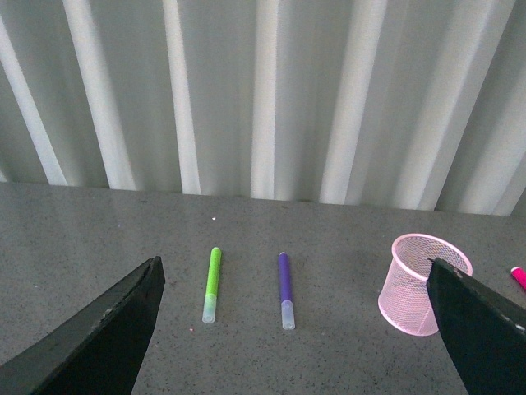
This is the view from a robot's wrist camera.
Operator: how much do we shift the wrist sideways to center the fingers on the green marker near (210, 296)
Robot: 0.078 metres left
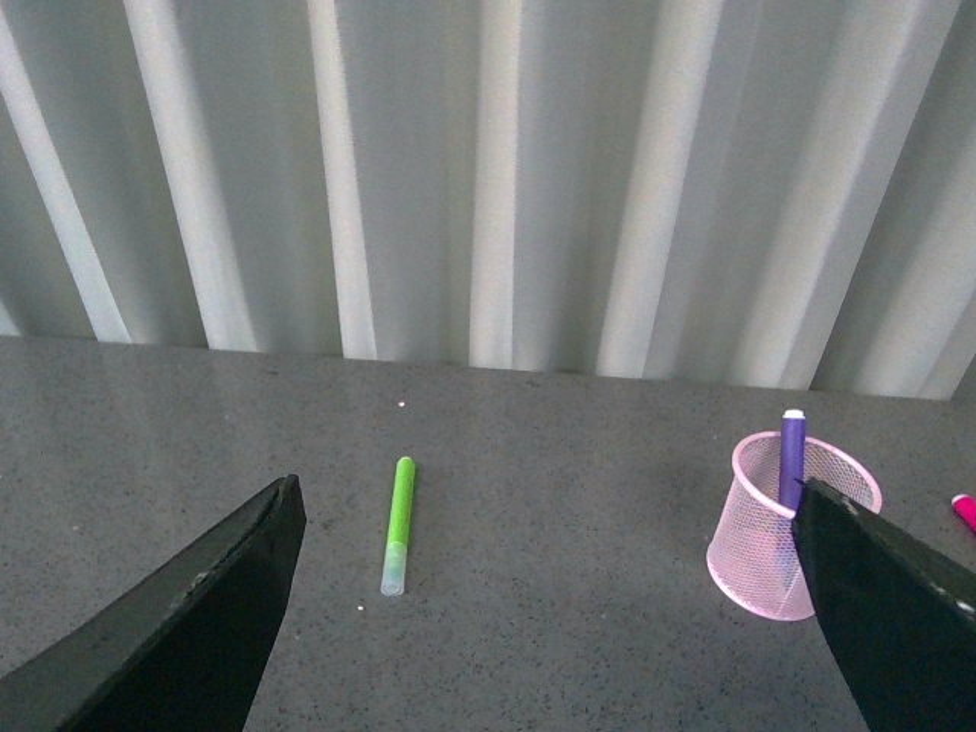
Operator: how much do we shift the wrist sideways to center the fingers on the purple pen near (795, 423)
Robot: 0.199 metres right
